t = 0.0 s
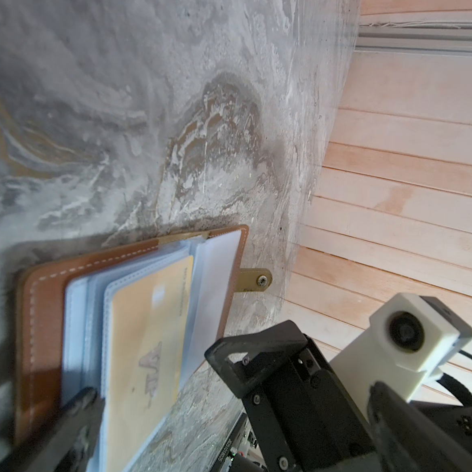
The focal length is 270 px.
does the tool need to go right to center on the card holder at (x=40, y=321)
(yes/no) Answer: no
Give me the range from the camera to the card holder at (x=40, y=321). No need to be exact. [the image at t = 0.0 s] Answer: Depth: 8 centimeters.
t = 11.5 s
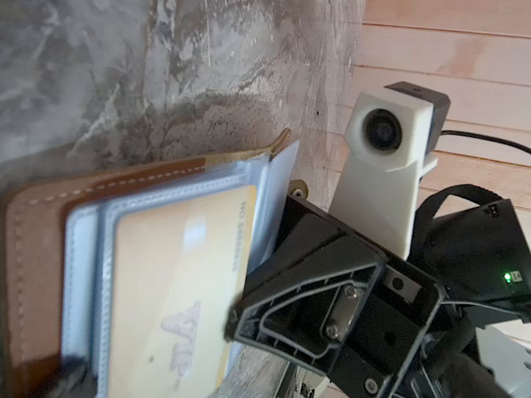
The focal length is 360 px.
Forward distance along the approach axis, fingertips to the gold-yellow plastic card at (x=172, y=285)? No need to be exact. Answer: Something like 2 centimeters.
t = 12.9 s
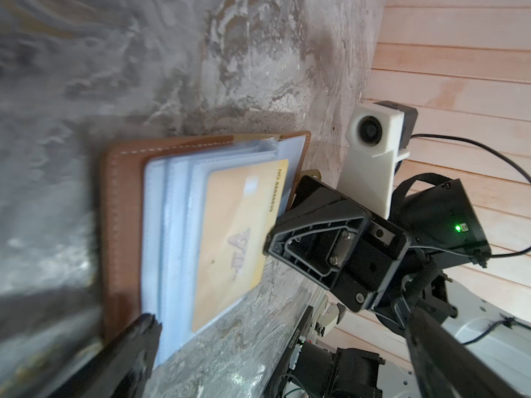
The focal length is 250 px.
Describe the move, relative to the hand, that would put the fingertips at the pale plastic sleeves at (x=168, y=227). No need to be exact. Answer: Move 4 centimeters left, 3 centimeters up and 2 centimeters forward.
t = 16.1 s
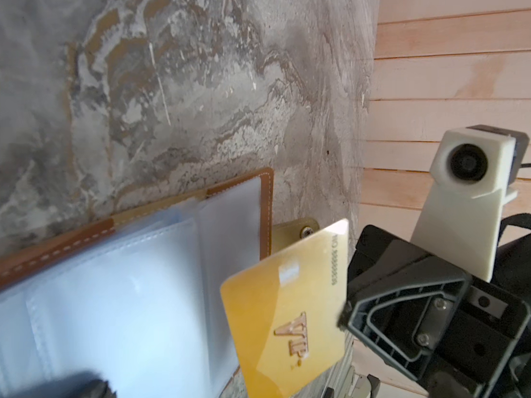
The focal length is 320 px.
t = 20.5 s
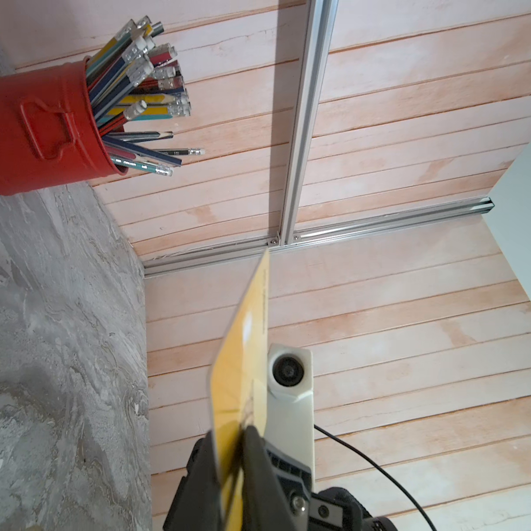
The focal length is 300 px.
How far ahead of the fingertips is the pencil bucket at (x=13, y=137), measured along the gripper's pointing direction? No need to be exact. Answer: I'd say 20 centimeters.
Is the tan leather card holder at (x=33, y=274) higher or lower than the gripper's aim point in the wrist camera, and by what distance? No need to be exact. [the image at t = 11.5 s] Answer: Approximately 4 centimeters up.
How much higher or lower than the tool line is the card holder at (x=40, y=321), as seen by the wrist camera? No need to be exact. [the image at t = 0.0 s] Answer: That's 3 centimeters up, gripper frame.
